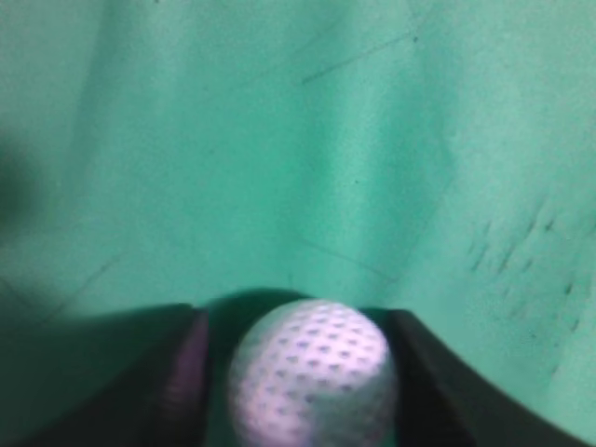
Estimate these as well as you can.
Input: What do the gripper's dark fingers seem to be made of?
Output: They seem to be made of dark plastic or rubber.
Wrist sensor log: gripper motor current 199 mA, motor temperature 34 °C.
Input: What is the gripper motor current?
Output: 199 mA
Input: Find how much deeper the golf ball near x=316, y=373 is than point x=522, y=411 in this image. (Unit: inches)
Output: The golf ball near x=316, y=373 is farther by 1.0 in.
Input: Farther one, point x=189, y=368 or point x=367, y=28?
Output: Point x=367, y=28.
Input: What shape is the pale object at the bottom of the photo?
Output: It is round, like a sphere.
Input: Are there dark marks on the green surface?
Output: Yes, there are.
